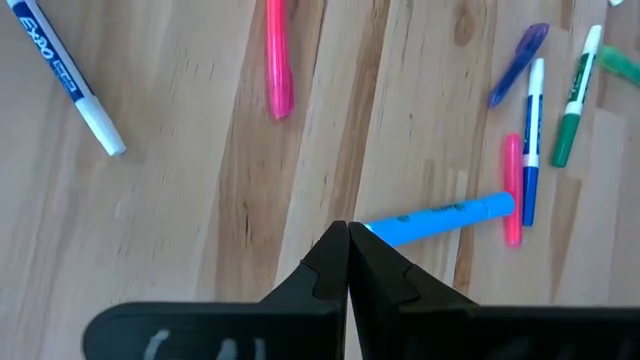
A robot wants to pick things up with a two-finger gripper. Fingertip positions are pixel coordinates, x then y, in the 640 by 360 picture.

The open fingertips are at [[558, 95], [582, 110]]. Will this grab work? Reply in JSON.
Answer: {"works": true}

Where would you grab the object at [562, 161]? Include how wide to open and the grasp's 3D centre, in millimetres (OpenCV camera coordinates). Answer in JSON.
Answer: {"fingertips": [[552, 99], [586, 112]], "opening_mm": 44, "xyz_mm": [215, -67, 278]}

